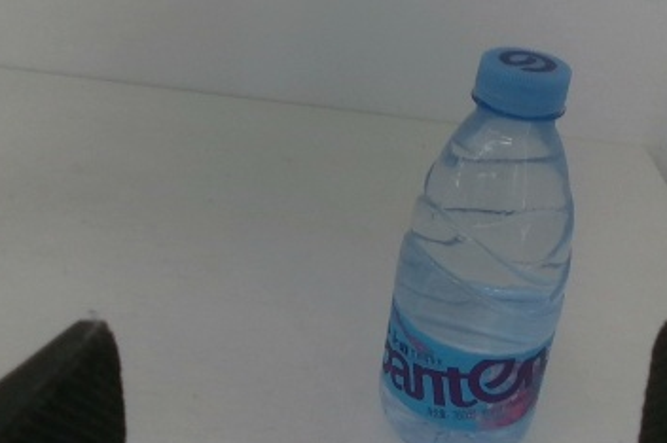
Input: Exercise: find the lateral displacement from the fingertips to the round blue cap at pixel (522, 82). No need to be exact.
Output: Probably 5 centimetres right.
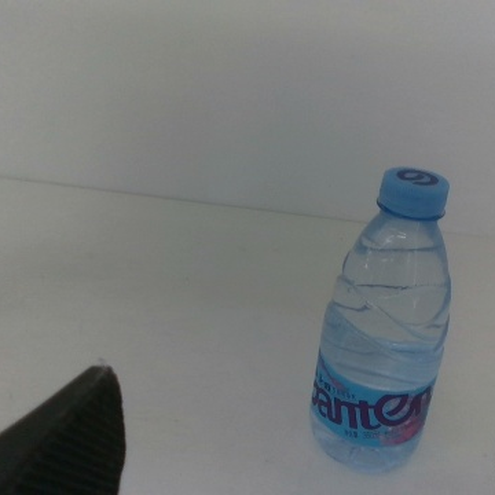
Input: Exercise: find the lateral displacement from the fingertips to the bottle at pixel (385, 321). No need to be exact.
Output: Probably 4 centimetres right.
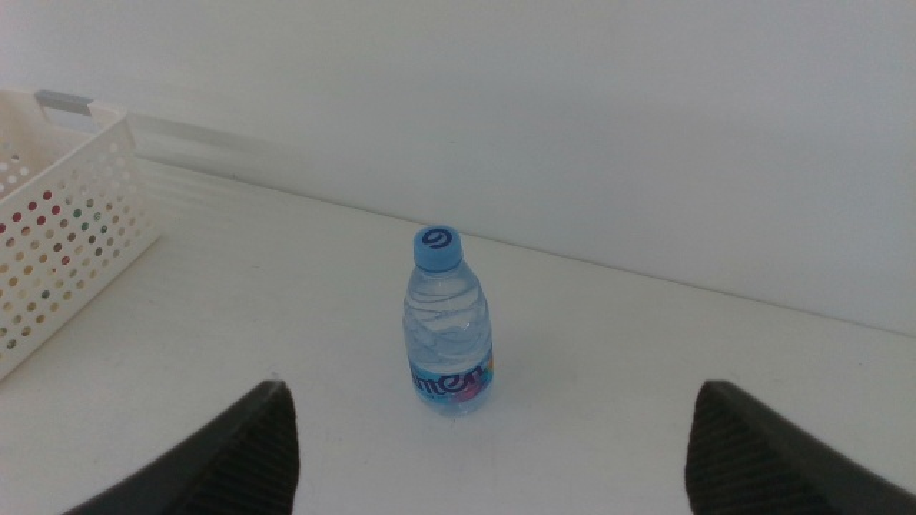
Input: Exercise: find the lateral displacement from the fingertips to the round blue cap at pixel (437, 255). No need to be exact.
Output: Probably 2 centimetres left.
